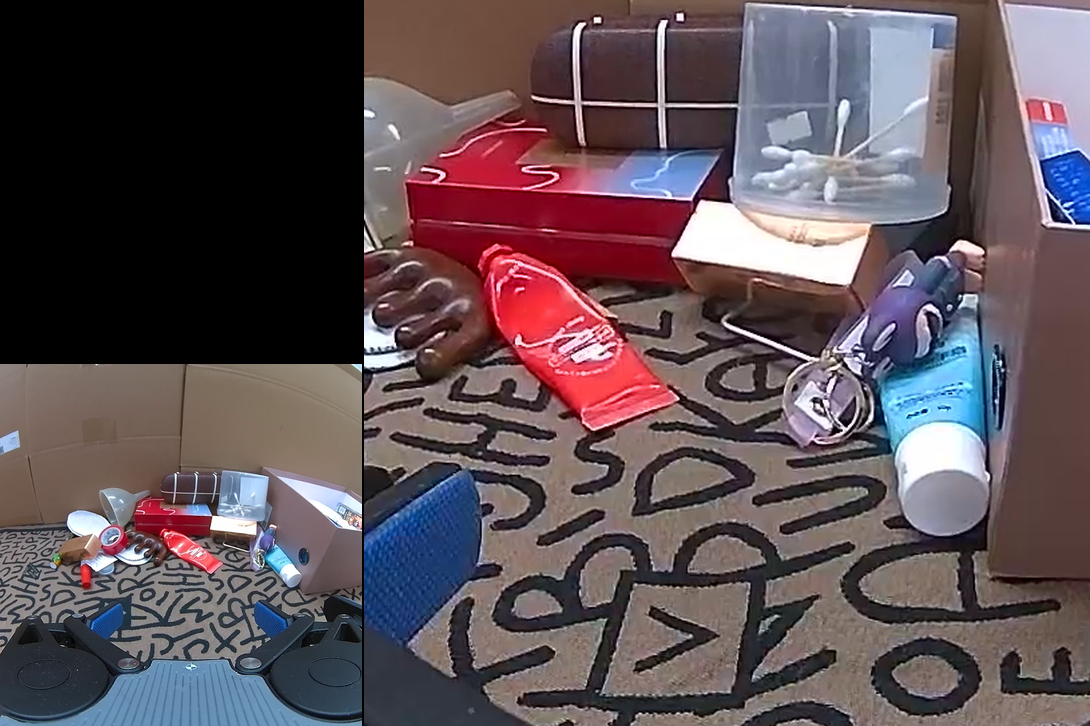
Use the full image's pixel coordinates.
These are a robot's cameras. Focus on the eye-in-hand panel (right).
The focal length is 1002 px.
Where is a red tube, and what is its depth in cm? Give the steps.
Location: (572, 338)
Opposite edges: (531, 374), (601, 306)
Size in pixels = √((601 - 531)² + (374 - 306)²) = 98 px
Real size ≈ 4.0 cm
Distance from the camera = focal length × real size / size in pixels = 1002 × 4.0 / 98 = 40.9 cm
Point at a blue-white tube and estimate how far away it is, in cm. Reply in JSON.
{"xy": [934, 411], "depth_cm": 32.7}
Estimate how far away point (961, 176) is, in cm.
48.1
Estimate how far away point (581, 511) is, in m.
0.32
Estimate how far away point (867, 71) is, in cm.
38.7
